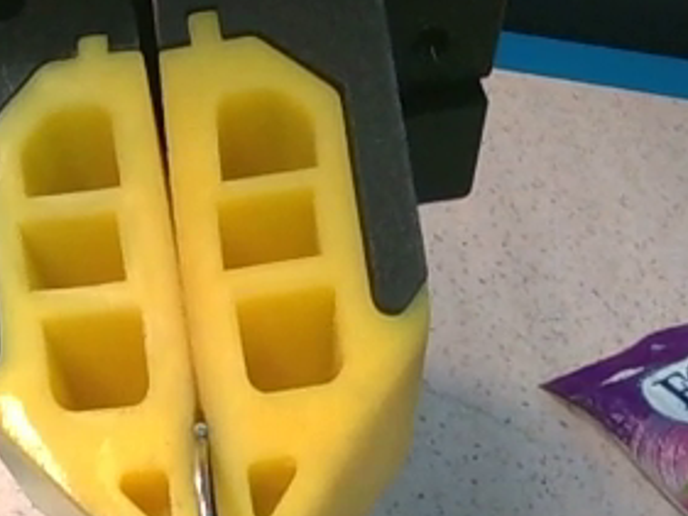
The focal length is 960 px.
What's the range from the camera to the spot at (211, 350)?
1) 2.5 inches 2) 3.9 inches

2) 3.9 inches

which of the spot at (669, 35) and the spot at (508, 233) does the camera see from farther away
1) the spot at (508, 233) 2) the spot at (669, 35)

2) the spot at (669, 35)

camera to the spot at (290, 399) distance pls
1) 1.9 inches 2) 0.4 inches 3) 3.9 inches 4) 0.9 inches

3) 3.9 inches

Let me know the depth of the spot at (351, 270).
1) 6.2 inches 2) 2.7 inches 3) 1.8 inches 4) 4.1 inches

4) 4.1 inches

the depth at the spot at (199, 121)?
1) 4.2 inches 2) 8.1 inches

1) 4.2 inches

